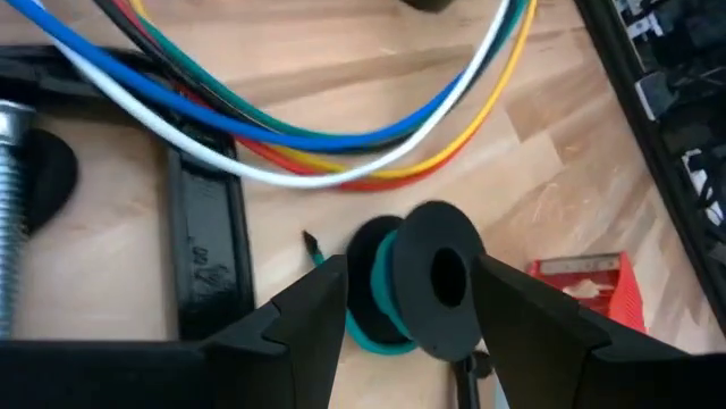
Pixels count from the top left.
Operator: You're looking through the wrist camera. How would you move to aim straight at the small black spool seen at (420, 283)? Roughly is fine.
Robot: 0 inches right; 1 inch down
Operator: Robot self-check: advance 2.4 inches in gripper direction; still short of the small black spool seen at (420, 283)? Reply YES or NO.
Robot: NO
